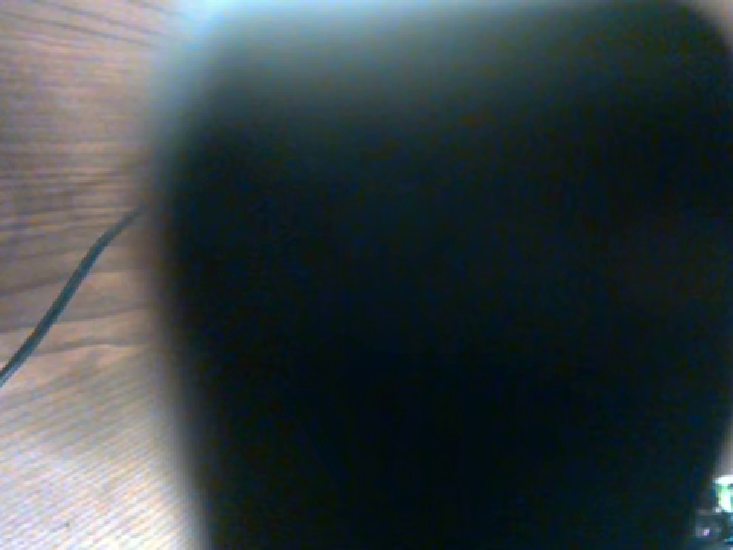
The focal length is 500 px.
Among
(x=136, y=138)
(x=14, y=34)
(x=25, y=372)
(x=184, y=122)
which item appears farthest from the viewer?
(x=184, y=122)

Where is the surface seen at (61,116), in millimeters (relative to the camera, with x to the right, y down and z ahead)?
(-175, -91, 295)

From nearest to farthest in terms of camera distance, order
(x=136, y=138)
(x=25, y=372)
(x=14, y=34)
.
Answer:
(x=25, y=372), (x=14, y=34), (x=136, y=138)

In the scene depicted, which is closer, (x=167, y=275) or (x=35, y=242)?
(x=35, y=242)

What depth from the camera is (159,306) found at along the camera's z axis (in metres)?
0.323

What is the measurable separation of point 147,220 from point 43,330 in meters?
0.101

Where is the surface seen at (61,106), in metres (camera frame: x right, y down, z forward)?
(-0.175, -0.097, 0.296)

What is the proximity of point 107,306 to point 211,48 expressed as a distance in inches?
8.21

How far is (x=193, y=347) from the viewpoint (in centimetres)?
33.4

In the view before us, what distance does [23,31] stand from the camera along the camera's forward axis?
28.6 cm

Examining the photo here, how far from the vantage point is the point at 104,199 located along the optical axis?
30.7 centimetres

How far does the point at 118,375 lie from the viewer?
29.6cm

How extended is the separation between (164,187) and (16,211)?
90mm

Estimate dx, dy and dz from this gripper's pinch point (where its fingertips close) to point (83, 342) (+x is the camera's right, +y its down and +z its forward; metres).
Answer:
(-0.162, 0.004, 0.188)

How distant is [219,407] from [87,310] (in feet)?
0.321

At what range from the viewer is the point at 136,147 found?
0.329 meters

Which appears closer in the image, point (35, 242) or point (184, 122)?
point (35, 242)

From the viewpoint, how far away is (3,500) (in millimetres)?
244

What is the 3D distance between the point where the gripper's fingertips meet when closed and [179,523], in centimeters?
27.3

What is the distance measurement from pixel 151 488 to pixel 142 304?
0.109 m

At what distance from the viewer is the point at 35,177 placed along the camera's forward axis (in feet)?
0.913

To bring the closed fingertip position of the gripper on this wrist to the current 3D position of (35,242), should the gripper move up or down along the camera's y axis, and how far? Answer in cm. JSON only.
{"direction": "up", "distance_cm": 5.1}

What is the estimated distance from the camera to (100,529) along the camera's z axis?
0.900 ft

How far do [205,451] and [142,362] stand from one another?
7.0cm

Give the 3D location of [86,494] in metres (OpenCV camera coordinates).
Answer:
(-0.149, 0.117, 0.272)
